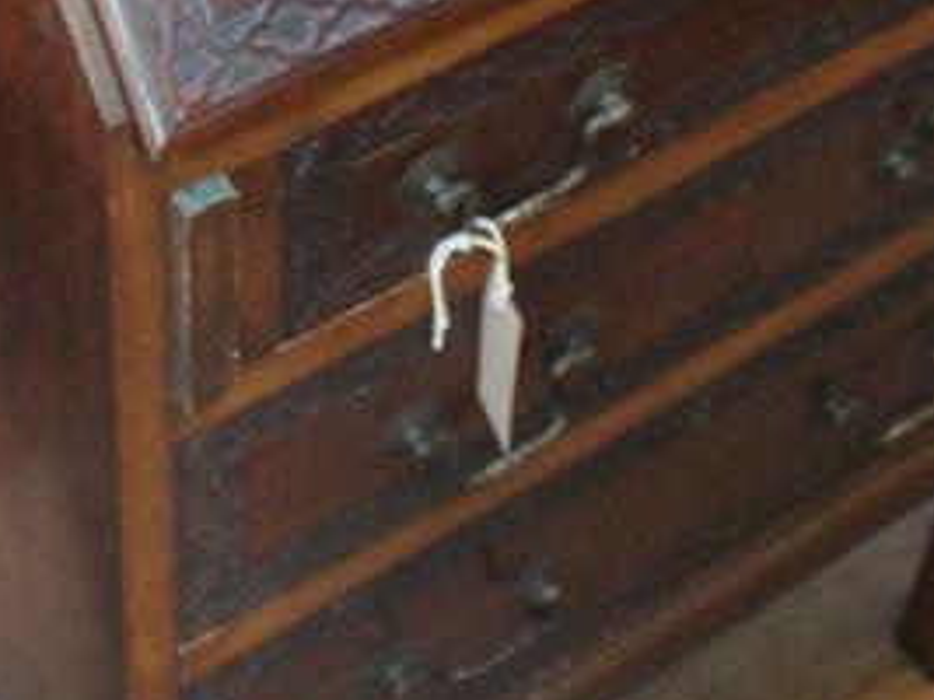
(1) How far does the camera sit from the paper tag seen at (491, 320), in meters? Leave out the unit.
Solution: 1.62
